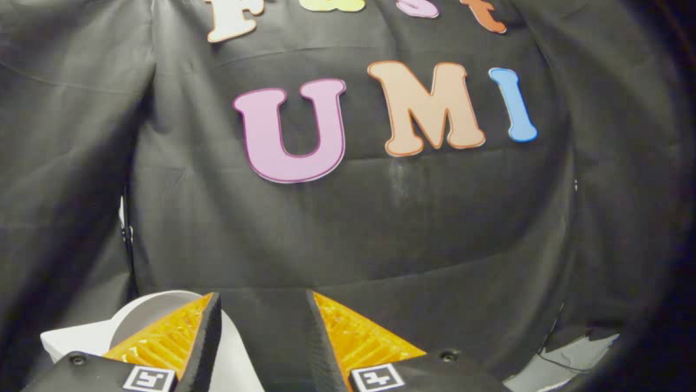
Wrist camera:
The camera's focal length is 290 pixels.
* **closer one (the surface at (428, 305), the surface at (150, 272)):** surface at (150, 272)
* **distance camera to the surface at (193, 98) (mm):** 698
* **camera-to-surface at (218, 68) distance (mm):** 710
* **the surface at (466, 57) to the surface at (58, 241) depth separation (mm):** 441
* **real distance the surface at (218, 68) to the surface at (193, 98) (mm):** 131
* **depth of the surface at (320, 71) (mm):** 729
